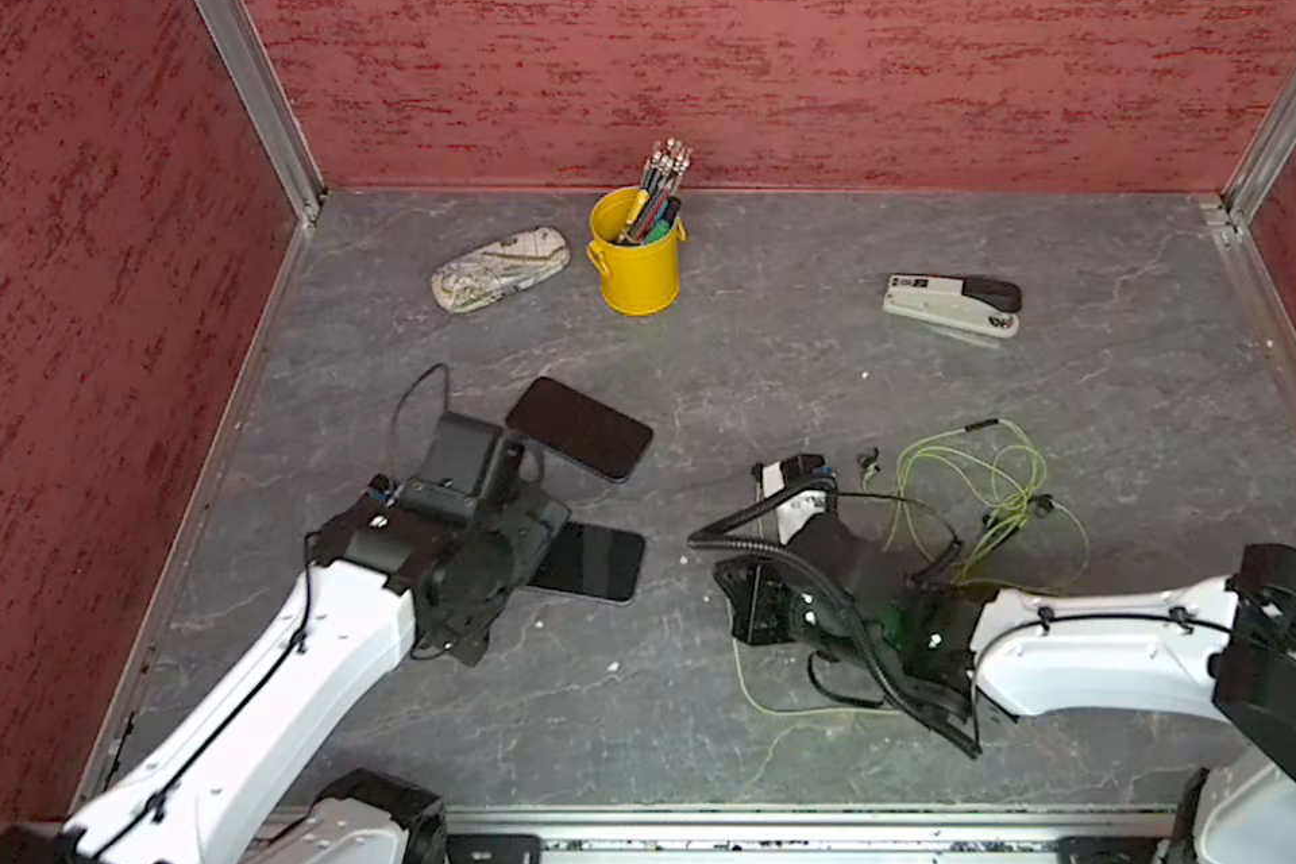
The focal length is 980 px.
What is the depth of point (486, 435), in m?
0.660
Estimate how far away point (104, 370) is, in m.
0.868
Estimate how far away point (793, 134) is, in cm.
119.6
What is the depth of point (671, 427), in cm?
102.5
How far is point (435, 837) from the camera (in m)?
0.670
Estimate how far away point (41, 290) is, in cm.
79.2
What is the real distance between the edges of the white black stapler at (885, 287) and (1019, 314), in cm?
14.9
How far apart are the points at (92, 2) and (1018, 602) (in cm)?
90.0
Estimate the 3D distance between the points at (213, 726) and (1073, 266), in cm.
99.1
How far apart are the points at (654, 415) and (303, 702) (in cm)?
56.3
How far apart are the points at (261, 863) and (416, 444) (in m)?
0.491
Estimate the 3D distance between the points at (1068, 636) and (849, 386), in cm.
50.2
